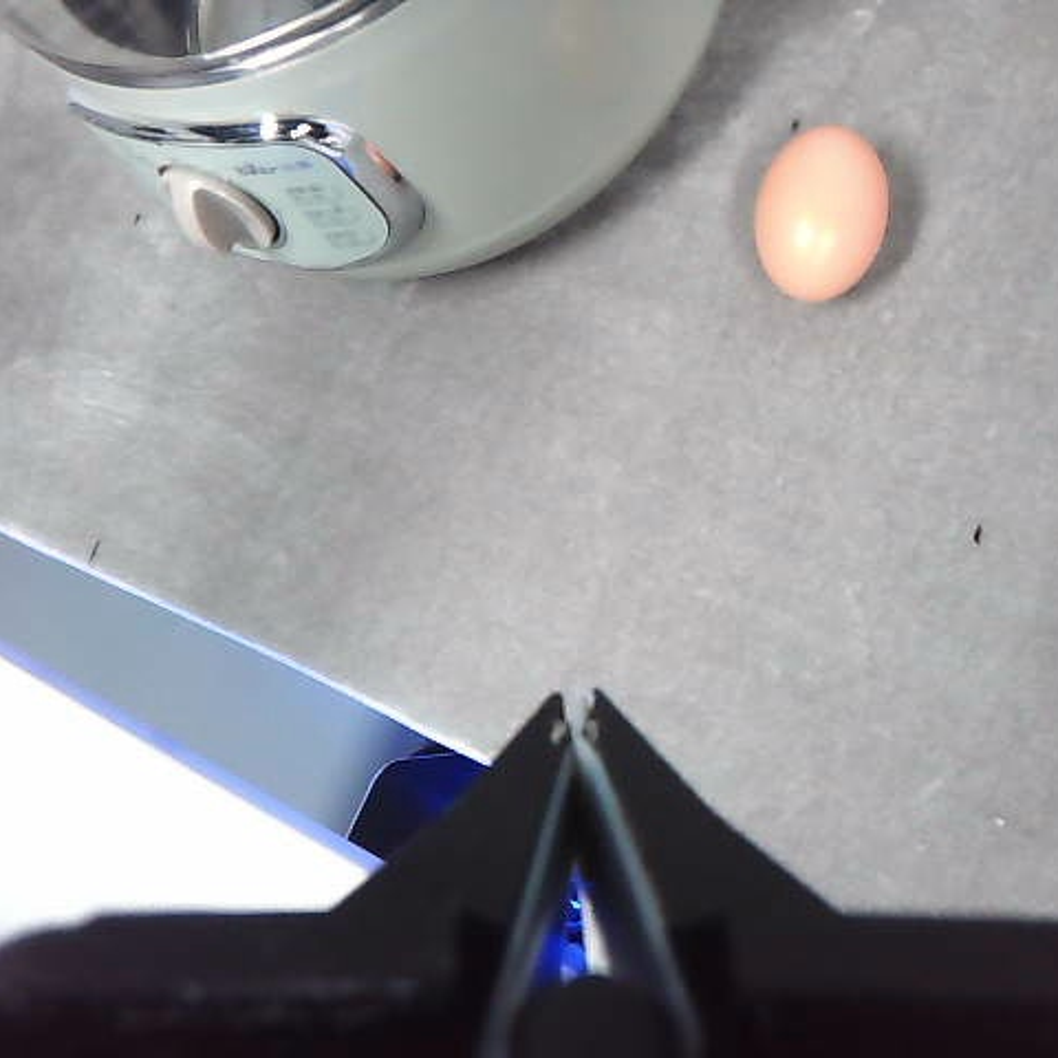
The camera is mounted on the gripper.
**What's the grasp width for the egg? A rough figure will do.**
4 centimeters

